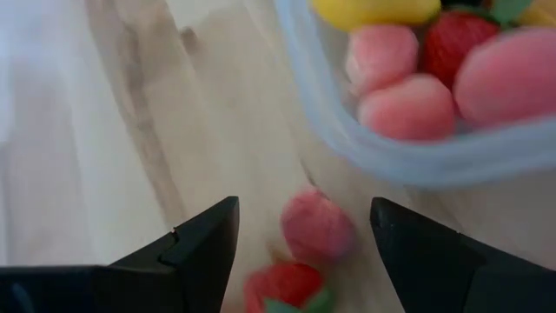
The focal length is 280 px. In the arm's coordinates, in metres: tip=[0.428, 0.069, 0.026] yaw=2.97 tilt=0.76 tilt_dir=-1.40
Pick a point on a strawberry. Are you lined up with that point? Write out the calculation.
Strawberry: at (282, 285)
Going straight down, the gripper lands at: (307, 208)
Offset right in the picture ≈ -0.010 m
Offset up in the picture ≈ -0.028 m
Picture right, in the arm's axes = (cos(yaw), sin(yaw)) = (cos(2.97), sin(2.97)) = (-0.985, 0.171)
Picture up, in the arm's axes = (-sin(yaw), cos(yaw)) = (-0.171, -0.985)
Move = offset right × picture right + offset up × picture up = -0.010 × (-0.985, 0.171) + (-0.028) × (-0.171, -0.985) = (0.015, 0.026) m
New position = tip + move = (0.428, 0.069) + (0.015, 0.026) = (0.443, 0.095) m
Length of the move = √(0.015² + 0.026²) = 0.030 m
Lined up (within 0.02 m)? 0.030 ≥ 0.02, so no
